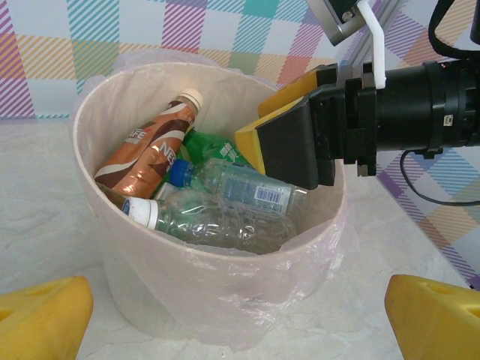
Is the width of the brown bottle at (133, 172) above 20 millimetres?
Yes.
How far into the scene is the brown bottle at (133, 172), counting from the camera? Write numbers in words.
Two hundred ninety-six millimetres.
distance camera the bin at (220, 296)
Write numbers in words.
Two hundred nine millimetres.
